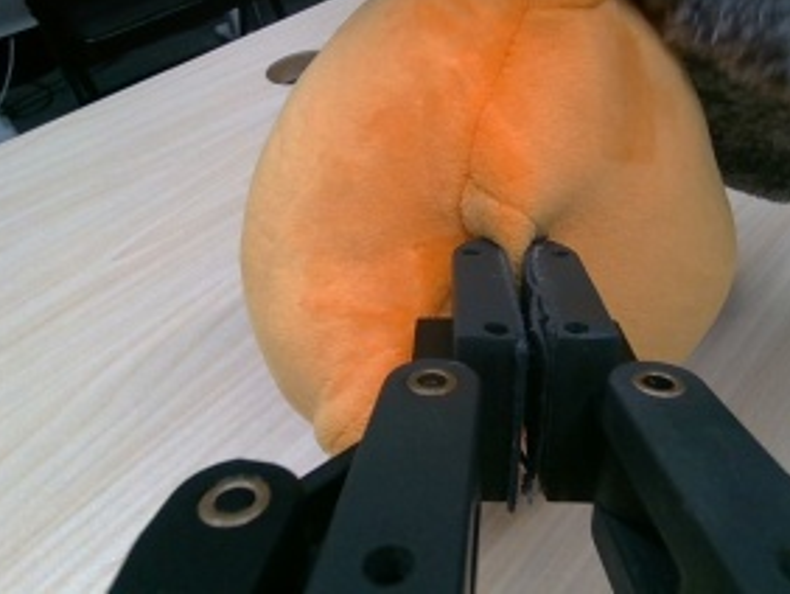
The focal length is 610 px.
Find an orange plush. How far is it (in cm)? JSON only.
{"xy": [427, 144], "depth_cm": 10.2}
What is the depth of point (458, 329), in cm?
8.0
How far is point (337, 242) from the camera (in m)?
0.102
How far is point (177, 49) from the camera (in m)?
1.566
